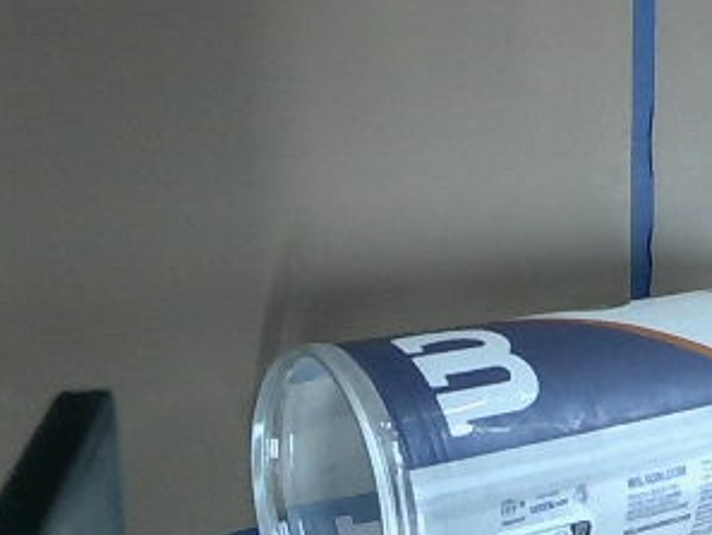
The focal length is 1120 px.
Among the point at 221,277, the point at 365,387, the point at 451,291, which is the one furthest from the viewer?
the point at 451,291

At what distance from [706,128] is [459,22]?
10.9 centimetres

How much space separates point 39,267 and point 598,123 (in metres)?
0.182

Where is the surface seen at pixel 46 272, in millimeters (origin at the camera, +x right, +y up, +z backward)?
(-78, -1, -285)

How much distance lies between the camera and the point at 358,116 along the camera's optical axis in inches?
12.55

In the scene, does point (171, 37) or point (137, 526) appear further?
point (137, 526)

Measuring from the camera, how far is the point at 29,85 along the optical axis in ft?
0.901

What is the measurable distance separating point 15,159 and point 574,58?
176 millimetres

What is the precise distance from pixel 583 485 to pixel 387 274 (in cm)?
8.7

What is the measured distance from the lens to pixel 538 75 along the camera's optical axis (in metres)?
0.346

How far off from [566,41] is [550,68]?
0.035 feet

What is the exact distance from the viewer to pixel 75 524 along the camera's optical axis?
0.129 metres

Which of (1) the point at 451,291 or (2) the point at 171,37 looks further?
(1) the point at 451,291

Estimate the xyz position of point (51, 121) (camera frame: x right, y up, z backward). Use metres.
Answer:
(-0.076, 0.037, -0.279)

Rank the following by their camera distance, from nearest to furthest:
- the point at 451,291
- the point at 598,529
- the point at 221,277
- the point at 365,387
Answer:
the point at 365,387, the point at 598,529, the point at 221,277, the point at 451,291

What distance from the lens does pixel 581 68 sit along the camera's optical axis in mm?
354

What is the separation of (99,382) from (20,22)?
9.4 centimetres

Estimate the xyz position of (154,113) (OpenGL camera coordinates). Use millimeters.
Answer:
(-52, 40, -291)

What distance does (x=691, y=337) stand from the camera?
0.309 metres

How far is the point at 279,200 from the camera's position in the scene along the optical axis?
31.2 centimetres

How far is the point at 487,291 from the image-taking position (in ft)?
1.152

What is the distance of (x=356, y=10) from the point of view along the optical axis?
31.3 centimetres

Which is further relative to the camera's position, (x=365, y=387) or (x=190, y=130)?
(x=190, y=130)
